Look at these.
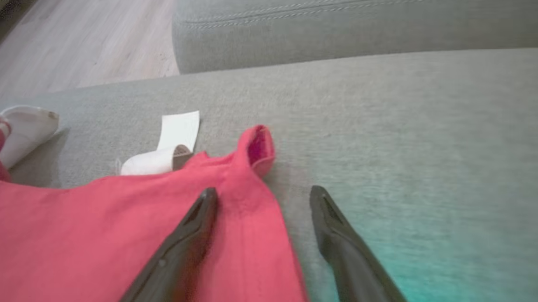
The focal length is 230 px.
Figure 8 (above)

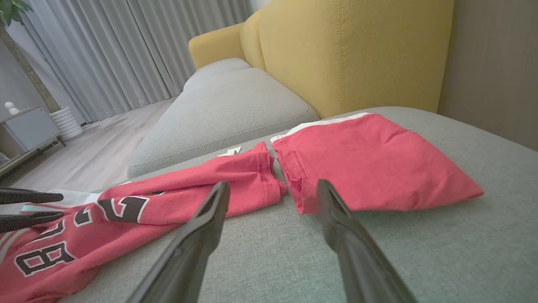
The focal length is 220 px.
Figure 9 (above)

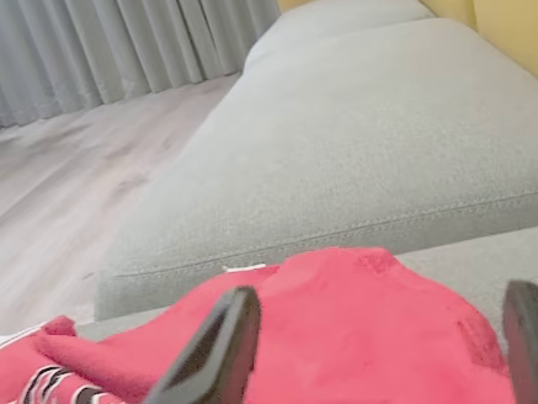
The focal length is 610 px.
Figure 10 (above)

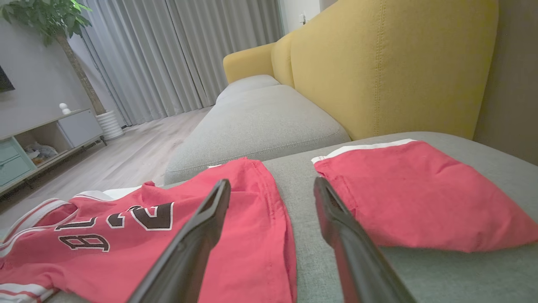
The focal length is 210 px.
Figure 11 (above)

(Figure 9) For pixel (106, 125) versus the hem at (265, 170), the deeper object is pixel (106, 125).
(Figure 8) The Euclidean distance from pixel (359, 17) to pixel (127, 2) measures 1449 mm.
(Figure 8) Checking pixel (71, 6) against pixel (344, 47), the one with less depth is pixel (344, 47).
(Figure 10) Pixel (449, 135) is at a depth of 621 mm.
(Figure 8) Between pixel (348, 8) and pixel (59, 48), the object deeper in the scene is pixel (59, 48).
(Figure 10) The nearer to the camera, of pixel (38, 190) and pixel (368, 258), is pixel (368, 258).
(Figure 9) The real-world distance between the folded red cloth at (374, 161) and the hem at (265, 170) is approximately 116 mm.
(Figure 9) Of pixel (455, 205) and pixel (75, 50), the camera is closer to pixel (455, 205).
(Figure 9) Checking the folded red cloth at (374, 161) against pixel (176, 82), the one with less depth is the folded red cloth at (374, 161).
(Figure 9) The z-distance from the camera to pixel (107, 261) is 195 mm.
